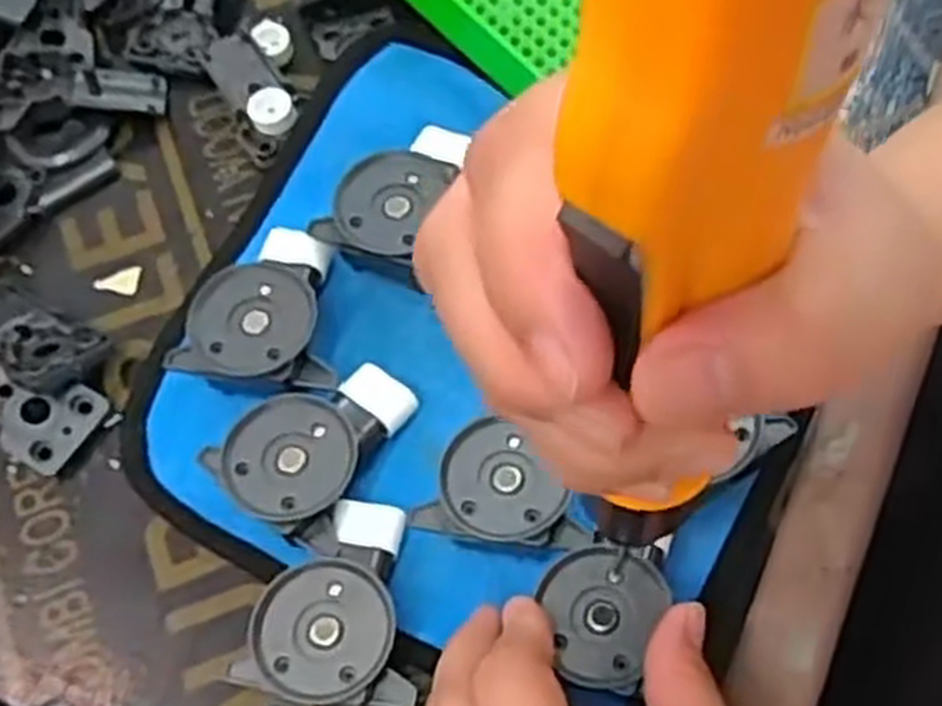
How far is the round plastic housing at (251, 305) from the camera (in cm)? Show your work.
Edges: (284, 227), (230, 382)
True size ≈ 5.8 cm
Apparent size = sqrt((284 - 230)^2 + (382 - 227)^2) = 164 px
Focal length ≈ 1050 px
Depth = focal length * true size / apparent size = 1050 * 5.8 / 164 = 37.1 cm
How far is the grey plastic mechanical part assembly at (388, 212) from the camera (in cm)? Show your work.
Edges: (439, 126), (374, 270)
True size ≈ 5.8 cm
Apparent size = sqrt((439 - 374)^2 + (270 - 126)^2) = 158 px
Depth = focal length * true size / apparent size = 1050 * 5.8 / 158 = 38.5 cm
